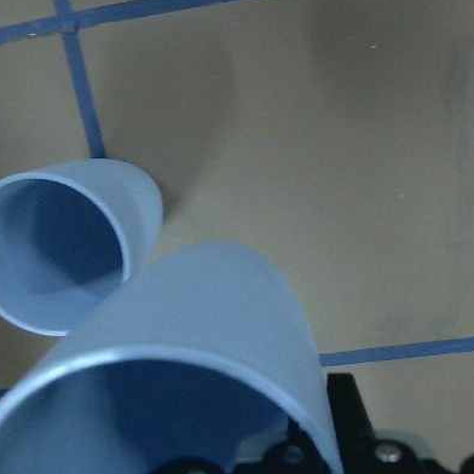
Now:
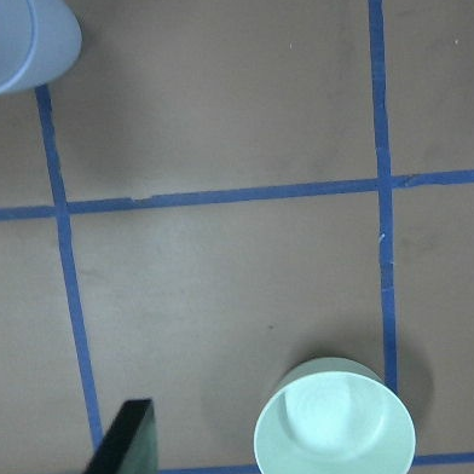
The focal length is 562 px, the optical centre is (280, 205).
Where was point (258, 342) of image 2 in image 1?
out of view
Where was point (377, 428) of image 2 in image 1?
out of view
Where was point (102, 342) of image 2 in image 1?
out of view
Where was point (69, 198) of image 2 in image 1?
hidden
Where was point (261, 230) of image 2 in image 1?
[376, 393]
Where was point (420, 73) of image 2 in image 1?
out of view
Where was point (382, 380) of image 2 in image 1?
out of view
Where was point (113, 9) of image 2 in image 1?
[197, 169]
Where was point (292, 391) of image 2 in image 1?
out of view
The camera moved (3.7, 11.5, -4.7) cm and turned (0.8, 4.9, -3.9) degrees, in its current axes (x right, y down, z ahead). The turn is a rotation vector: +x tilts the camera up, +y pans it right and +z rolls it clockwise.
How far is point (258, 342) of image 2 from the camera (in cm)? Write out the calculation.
In image 1: out of view, so can't triangulate
Depth by eye ≈ 44.6 cm
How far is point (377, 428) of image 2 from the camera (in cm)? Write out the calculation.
In image 1: out of view, so can't triangulate
Depth by eye ≈ 45.4 cm
